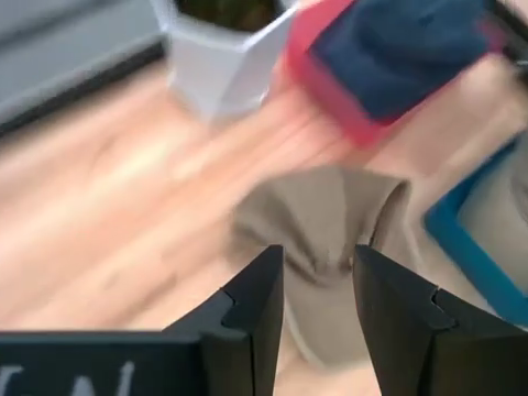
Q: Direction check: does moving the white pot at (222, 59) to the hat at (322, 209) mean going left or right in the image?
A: right
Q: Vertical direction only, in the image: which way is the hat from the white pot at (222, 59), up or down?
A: down
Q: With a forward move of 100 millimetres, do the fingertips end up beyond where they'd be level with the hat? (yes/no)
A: no
